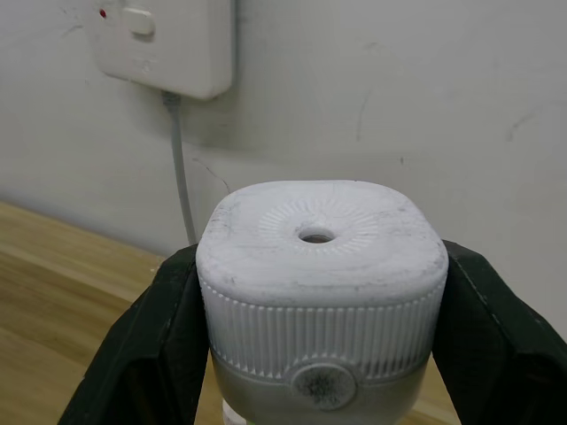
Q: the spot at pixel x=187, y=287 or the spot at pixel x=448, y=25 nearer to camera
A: The spot at pixel x=187, y=287
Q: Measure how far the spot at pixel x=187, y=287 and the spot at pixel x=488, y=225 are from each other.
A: 19.7cm
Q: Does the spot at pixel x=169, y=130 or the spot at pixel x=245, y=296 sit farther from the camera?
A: The spot at pixel x=169, y=130
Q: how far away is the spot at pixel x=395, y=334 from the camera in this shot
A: 6.8cm
